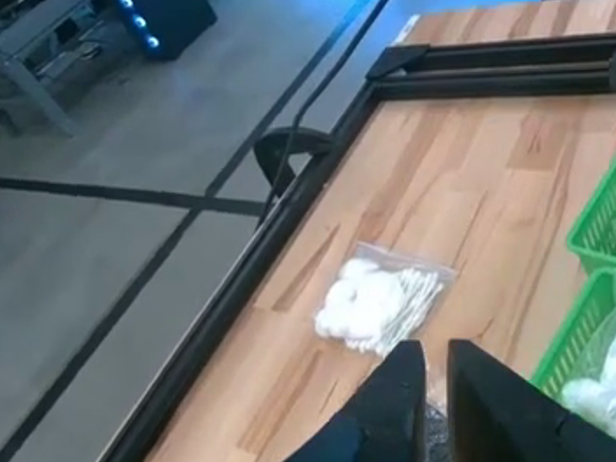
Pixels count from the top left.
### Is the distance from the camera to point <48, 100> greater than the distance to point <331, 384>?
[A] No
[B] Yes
B

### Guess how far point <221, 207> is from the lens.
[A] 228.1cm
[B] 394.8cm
A

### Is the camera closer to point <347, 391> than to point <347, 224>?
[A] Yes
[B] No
A

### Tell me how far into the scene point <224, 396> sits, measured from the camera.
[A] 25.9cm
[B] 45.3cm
B

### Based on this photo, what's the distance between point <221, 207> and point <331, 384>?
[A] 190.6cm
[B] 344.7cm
A

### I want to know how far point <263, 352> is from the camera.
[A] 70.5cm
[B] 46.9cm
B

